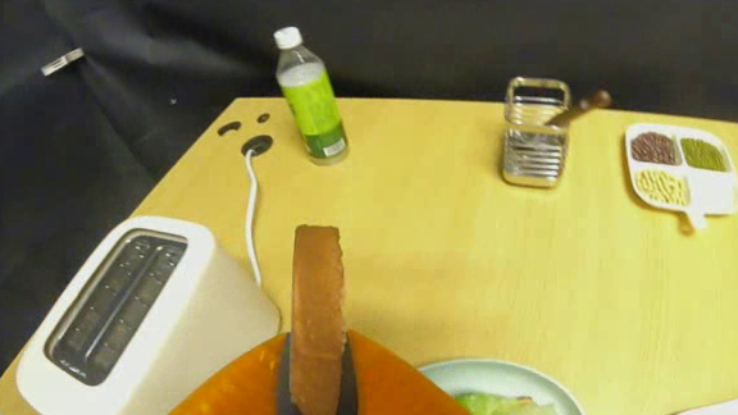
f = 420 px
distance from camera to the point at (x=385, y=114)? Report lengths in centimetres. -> 67.2
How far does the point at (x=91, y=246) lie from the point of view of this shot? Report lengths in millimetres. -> 883
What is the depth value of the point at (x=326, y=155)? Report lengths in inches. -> 23.2
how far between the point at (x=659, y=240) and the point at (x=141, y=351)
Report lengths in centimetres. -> 49.5
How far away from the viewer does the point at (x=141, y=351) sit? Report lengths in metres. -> 0.222
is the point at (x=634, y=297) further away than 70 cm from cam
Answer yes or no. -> No
